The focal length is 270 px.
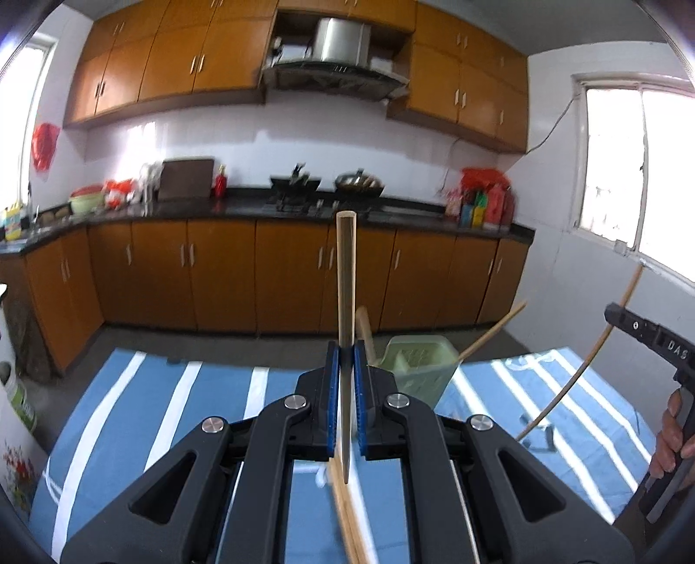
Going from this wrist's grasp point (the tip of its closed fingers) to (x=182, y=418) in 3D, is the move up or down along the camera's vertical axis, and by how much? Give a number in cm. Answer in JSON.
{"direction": "down", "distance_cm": 17.8}

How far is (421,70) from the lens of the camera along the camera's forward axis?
129.1 centimetres

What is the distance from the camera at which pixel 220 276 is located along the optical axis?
1356 millimetres

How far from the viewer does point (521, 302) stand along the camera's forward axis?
183.0cm

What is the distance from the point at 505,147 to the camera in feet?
5.61

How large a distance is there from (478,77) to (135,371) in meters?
2.36

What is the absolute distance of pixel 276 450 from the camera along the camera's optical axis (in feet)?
0.18

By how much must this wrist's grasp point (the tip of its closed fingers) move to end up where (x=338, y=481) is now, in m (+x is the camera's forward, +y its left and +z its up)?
(0.147, 0.010, -0.225)

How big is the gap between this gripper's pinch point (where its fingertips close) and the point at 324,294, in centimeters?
141.2

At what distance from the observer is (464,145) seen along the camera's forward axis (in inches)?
75.35

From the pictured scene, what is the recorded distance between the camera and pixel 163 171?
4.805 ft

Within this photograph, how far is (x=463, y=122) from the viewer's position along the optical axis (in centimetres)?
148.3

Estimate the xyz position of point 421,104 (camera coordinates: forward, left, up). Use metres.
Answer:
(1.392, -0.477, 1.133)

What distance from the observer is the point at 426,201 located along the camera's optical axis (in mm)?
2039

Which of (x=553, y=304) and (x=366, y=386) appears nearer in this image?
(x=366, y=386)

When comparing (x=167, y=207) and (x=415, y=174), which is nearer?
(x=167, y=207)

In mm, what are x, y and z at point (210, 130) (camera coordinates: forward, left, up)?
(1500, 965, 1070)

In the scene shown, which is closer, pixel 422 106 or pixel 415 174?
pixel 422 106

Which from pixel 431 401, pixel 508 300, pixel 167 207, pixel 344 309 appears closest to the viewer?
pixel 344 309

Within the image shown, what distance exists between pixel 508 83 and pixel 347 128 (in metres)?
1.40

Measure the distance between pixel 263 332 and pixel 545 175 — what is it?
2320 mm

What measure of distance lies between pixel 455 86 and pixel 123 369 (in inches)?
85.04

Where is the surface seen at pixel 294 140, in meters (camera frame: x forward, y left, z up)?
(1.670, 0.361, 0.990)

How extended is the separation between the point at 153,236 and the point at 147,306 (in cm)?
45.5

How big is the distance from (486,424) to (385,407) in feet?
0.10

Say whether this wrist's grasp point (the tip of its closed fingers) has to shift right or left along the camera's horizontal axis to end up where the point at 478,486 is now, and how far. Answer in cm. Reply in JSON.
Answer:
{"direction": "right", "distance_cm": 3.3}

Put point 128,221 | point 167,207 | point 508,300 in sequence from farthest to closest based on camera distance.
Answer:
point 508,300 > point 167,207 > point 128,221
